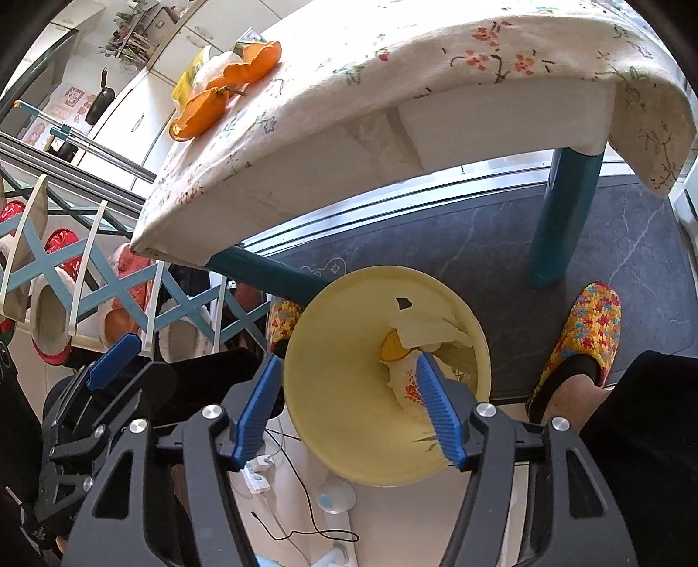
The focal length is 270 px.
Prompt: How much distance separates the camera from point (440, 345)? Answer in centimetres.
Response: About 38.2 centimetres

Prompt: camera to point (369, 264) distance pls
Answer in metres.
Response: About 0.565 metres

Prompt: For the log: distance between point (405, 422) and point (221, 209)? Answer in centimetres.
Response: About 38.3 centimetres

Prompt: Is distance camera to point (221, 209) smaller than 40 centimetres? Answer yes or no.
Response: Yes

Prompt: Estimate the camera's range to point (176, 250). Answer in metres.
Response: About 0.261 metres

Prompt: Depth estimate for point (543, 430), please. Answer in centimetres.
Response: About 6.2 centimetres

